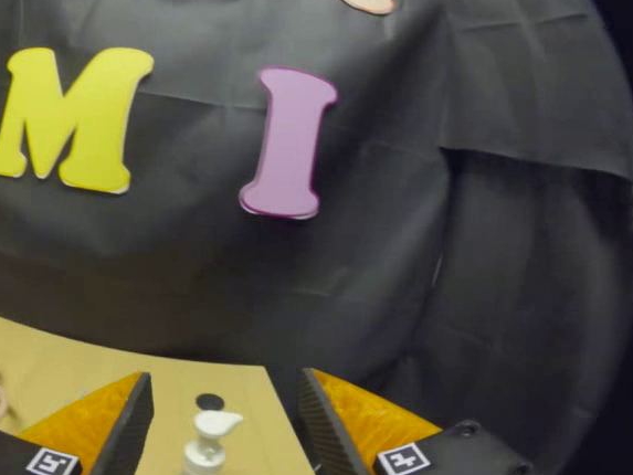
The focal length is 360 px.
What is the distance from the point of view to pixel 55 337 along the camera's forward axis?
0.622 m

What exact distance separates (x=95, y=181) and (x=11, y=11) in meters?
0.582

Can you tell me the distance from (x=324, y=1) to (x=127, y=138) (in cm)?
58.6

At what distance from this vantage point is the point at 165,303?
69.1 cm

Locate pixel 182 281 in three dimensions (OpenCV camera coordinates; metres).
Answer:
(-0.264, 0.099, 0.688)

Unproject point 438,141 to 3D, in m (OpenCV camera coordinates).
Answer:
(0.330, -0.276, 0.890)

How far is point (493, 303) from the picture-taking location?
771 millimetres

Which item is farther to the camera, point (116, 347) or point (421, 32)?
point (421, 32)

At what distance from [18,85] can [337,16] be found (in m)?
0.738

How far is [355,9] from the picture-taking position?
72.9 cm

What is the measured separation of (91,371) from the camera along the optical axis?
0.561 metres

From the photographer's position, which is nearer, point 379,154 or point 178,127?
point 178,127

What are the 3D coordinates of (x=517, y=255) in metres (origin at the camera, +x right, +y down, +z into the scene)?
(0.469, 0.040, 0.741)

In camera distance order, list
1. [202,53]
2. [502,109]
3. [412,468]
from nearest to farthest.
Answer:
[412,468] < [202,53] < [502,109]

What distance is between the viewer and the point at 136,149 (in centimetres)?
61.1

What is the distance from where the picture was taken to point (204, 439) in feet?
0.971

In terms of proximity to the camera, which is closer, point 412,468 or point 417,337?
point 412,468

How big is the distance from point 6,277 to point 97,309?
23.5 cm

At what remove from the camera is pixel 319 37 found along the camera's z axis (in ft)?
2.293

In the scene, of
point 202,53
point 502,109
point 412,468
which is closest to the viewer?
point 412,468

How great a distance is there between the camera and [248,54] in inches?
25.58

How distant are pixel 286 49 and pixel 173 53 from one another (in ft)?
0.766

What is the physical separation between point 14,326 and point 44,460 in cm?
83.2
